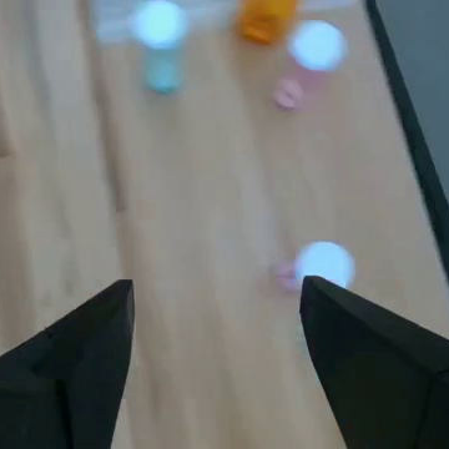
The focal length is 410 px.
In the photo, the small pink bottle near x=318, y=45 is found to the right of the gripper.
The sideways correction needed to align the end effector with the orange bottle near x=257, y=29 is 0.042 m right.
The vertical component of the small pink bottle near x=318, y=45's offset from the gripper axis, in the wrist image, is 0.072 m up.
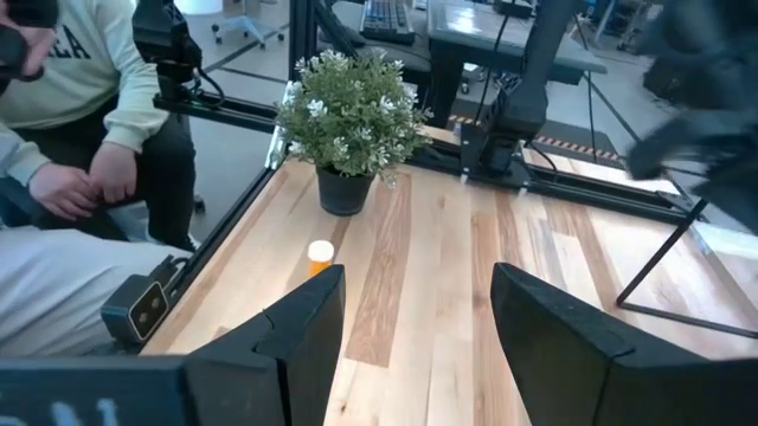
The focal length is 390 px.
In the photo, the white cap near x=320, y=249 is found to the left of the gripper.
The sideways correction needed to align the end effector with the potted plant is 0.052 m left.
